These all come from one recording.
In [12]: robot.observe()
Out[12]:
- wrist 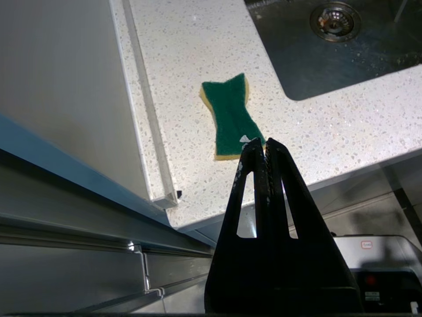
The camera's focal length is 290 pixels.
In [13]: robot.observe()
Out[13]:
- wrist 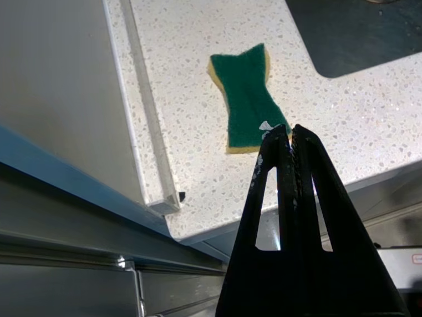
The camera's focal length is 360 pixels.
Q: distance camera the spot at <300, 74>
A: That's 332 millimetres.
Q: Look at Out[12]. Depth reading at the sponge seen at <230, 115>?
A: It's about 328 millimetres away.
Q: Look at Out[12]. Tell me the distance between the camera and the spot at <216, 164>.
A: That's 319 millimetres.
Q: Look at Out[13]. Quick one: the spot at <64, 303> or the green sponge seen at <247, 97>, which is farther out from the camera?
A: That would be the green sponge seen at <247, 97>.
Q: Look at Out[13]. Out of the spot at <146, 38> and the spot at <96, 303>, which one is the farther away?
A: The spot at <146, 38> lies farther out.
